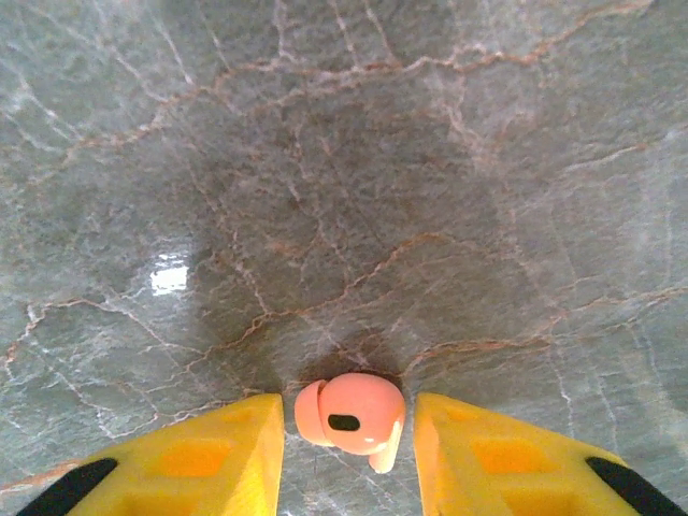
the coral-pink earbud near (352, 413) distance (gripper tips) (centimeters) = 1.3
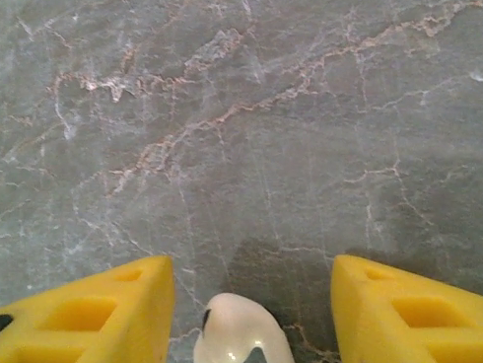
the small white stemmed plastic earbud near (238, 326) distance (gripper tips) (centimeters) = 1.5
